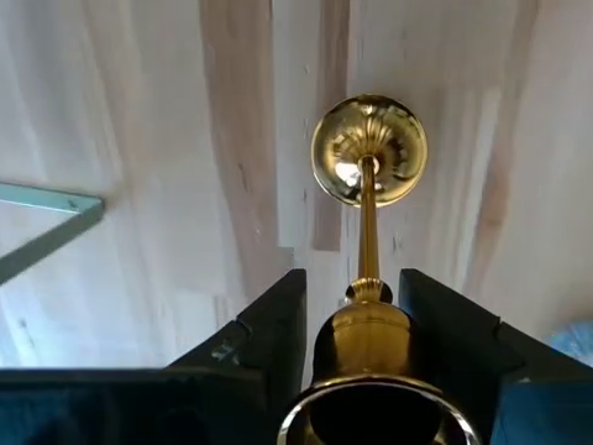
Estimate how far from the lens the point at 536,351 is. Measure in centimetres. 6.2 cm.
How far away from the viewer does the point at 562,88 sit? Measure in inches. 8.4 in.
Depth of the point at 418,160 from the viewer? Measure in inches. 8.8 in.
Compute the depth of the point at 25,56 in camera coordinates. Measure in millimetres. 272 mm.
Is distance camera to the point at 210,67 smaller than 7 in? No.
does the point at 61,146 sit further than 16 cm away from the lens Yes.
